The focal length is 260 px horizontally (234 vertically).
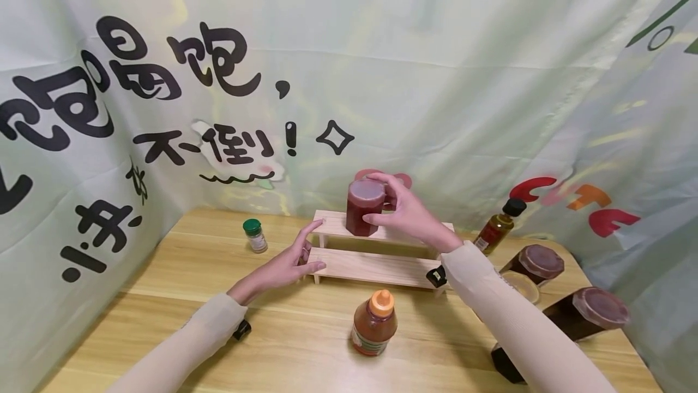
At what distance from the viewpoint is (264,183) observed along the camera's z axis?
60.4cm

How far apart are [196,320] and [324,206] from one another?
1.178 ft

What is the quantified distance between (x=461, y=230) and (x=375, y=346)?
408 mm

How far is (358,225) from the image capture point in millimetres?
498

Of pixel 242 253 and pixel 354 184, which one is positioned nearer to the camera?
pixel 354 184

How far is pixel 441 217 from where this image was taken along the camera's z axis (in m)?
0.62

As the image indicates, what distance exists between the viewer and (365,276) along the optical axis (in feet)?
1.67

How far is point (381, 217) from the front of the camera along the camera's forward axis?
0.43 m

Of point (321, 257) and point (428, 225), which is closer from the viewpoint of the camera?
point (428, 225)

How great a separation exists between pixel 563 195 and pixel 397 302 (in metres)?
0.43

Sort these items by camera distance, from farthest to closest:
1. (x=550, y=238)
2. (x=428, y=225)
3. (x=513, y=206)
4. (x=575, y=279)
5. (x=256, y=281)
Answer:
(x=550, y=238), (x=575, y=279), (x=513, y=206), (x=256, y=281), (x=428, y=225)

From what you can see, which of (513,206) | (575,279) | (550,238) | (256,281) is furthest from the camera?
(550,238)

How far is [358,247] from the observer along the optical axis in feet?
2.10

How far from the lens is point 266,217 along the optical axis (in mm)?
702

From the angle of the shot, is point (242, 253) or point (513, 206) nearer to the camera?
point (513, 206)

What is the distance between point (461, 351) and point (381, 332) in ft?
0.63

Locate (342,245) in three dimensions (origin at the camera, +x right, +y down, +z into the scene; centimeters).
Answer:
(-0.4, 13.8, 65.0)

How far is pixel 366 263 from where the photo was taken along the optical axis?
526mm

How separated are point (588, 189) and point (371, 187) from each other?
0.45 m

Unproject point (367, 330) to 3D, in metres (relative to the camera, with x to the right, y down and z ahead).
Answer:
(0.035, 0.221, 0.380)

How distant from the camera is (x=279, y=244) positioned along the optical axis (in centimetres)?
62.9

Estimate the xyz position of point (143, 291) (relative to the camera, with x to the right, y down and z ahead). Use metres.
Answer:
(-0.408, 0.214, 0.519)

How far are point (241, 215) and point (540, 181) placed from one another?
71.4 centimetres
